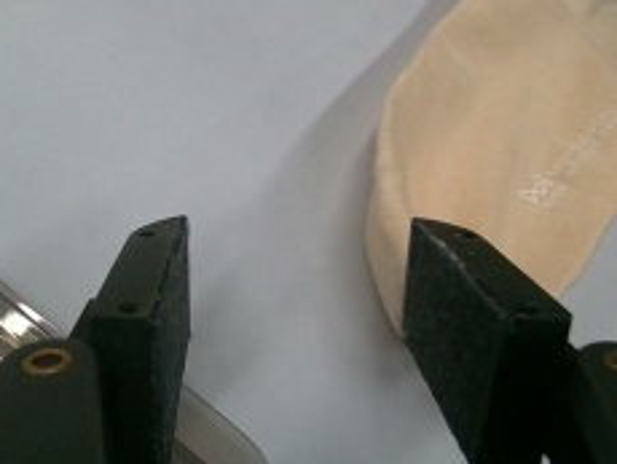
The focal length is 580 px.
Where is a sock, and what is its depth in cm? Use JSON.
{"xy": [551, 81], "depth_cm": 19.1}
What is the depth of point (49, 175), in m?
0.137
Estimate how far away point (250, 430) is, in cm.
12.5
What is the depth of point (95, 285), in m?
0.129
